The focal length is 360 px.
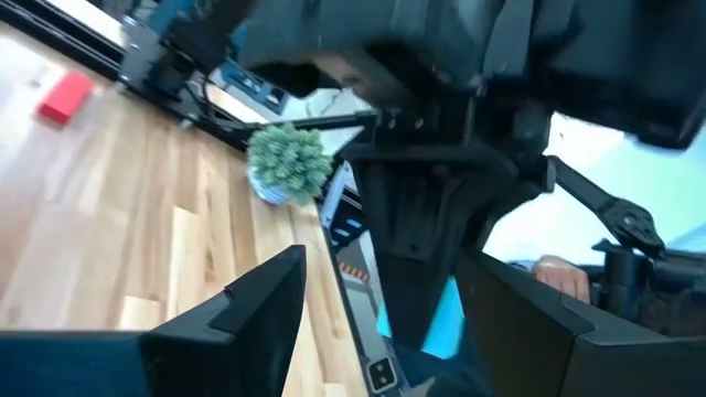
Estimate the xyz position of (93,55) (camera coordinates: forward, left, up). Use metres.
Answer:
(0.505, 0.375, 0.209)

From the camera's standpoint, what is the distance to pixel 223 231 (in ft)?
1.70

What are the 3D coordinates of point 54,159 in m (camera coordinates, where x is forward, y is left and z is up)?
(0.384, 0.326, 0.046)

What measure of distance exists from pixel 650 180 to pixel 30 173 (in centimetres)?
379.2

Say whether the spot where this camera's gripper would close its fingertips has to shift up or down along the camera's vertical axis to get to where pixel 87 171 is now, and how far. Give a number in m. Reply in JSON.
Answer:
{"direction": "up", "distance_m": 0.053}

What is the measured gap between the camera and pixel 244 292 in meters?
0.07

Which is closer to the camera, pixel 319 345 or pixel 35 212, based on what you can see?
pixel 35 212

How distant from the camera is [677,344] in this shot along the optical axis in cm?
4.5

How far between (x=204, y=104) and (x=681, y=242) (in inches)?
140.48

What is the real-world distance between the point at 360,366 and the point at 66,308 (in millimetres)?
398

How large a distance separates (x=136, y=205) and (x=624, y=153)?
372.4 cm

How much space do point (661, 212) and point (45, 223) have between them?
12.266 ft

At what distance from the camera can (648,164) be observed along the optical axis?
116.72 inches

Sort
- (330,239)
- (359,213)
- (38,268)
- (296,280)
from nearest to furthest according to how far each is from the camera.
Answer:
(296,280) < (38,268) < (330,239) < (359,213)

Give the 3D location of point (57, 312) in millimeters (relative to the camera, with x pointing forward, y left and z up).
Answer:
(301, 253, -94)

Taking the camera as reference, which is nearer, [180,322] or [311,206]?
[180,322]

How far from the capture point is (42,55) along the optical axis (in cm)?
45.6

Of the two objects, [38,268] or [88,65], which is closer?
[38,268]

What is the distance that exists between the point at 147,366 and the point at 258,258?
0.52 metres

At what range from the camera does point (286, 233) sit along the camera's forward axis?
2.079ft

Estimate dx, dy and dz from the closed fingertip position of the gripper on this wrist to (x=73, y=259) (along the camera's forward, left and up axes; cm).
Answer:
(22.6, 27.8, -3.6)

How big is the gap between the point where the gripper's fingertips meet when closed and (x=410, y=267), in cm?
4.8

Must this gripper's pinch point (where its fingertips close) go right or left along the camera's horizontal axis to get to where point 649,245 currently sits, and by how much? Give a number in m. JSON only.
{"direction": "right", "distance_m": 0.443}

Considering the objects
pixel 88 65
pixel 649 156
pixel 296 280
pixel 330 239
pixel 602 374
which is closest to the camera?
pixel 602 374

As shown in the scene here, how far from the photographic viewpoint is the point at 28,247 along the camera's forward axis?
31.3cm

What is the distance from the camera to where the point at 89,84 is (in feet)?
1.56

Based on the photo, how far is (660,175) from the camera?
2.91 m
